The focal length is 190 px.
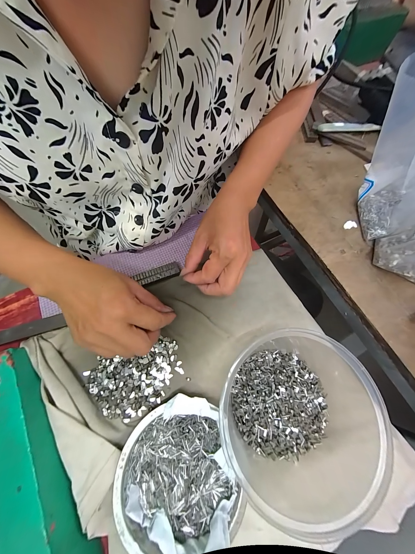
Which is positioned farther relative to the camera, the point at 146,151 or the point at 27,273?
the point at 27,273

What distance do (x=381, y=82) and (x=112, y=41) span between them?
1.539 ft

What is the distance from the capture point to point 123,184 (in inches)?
8.08

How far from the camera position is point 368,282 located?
24.3 cm

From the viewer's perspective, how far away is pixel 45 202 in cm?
20.5

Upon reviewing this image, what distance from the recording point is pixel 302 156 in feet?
1.057

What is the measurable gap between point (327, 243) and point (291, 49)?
20.4 cm

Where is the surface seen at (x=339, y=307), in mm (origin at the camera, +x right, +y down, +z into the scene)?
(206, 49, 290)

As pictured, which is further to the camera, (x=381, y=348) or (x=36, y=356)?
(x=381, y=348)

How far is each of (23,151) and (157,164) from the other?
0.352ft

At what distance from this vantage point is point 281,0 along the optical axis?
0.449ft

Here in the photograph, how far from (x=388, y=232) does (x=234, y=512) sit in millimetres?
356

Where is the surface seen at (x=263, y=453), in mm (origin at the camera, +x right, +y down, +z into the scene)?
(57, 177, 187)

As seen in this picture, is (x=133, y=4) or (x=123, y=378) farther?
(x=123, y=378)

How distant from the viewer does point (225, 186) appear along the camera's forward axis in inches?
8.75

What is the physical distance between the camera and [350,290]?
0.778ft

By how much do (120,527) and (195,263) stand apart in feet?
0.806

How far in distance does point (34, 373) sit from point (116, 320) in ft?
0.376

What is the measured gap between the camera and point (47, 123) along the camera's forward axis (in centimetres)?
15.3

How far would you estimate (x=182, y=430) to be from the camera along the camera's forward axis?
0.666ft

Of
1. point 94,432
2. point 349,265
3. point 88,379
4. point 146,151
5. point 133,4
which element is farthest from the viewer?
point 349,265

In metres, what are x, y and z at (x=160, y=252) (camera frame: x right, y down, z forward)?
(-0.069, -0.036, 0.283)

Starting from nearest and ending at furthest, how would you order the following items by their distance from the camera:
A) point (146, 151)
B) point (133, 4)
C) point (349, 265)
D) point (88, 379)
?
1. point (133, 4)
2. point (146, 151)
3. point (88, 379)
4. point (349, 265)
